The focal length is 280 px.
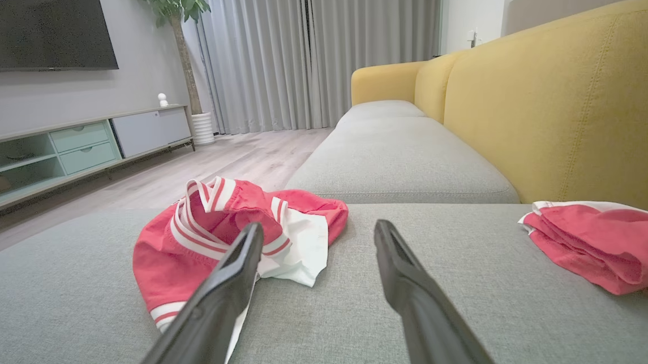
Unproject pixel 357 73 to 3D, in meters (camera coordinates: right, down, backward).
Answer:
(0.319, -1.022, -2.755)

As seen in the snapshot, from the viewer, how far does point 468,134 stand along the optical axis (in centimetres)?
105.9

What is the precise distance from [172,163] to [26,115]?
1.03 metres

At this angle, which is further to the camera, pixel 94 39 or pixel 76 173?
pixel 94 39

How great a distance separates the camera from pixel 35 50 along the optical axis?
1.79m

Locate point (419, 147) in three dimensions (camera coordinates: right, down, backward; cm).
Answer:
(28.0, -10.0, -84.6)

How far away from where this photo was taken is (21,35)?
1716mm

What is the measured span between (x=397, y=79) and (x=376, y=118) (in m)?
1.34

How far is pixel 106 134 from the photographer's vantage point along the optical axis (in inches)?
80.01

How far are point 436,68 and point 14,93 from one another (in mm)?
2700

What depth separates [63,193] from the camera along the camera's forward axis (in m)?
1.97

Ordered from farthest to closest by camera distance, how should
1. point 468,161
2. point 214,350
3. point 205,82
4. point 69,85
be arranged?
point 205,82 > point 69,85 > point 468,161 > point 214,350

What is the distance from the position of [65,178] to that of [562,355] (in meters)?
2.40

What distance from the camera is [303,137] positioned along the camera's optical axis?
322.7 cm

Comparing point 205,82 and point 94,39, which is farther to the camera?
point 205,82

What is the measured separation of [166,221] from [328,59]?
11.804 ft

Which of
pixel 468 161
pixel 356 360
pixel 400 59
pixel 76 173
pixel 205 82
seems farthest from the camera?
pixel 205 82

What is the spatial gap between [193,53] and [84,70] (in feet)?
5.54

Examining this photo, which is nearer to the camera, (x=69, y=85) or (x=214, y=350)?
(x=214, y=350)

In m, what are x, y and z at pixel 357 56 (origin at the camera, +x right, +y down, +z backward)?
(0.400, -1.485, -3.470)

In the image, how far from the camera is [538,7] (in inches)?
46.36

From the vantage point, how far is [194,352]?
5.6cm

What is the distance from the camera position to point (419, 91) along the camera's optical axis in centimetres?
230.3
